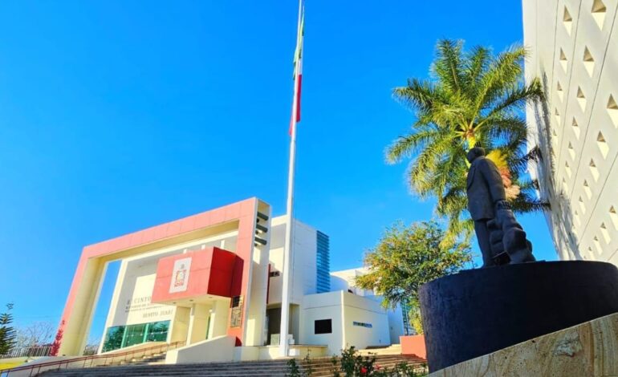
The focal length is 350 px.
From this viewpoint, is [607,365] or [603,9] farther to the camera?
[603,9]

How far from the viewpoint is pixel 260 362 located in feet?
47.8

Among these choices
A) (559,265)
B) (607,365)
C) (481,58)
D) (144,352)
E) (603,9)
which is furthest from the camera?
(144,352)

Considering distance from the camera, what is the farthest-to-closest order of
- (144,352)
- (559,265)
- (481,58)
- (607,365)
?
(144,352)
(481,58)
(559,265)
(607,365)

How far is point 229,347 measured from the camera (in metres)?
19.2

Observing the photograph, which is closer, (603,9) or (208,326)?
(603,9)

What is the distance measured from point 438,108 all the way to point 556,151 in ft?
17.3

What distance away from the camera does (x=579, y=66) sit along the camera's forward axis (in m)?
9.05

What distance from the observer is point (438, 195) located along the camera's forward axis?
691 inches

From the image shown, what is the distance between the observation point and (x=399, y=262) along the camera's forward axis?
76.1ft

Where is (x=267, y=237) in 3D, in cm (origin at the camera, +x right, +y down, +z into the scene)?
(-283, 332, 2397)

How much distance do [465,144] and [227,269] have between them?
15.6 meters

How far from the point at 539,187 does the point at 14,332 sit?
2286 centimetres

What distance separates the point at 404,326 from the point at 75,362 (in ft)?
82.2

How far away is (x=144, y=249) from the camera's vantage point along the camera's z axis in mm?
30469

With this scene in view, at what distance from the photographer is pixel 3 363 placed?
10594 millimetres

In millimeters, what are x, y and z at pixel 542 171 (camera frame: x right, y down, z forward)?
(11367, -841, 17078)

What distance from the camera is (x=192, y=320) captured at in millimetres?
24109

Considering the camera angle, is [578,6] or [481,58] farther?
[481,58]

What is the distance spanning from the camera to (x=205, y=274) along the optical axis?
21234 millimetres

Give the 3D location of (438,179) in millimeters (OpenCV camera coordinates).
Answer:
(6325, -450, 17094)

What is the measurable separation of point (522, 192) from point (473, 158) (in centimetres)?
1557

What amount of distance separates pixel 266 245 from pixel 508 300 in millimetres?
21232
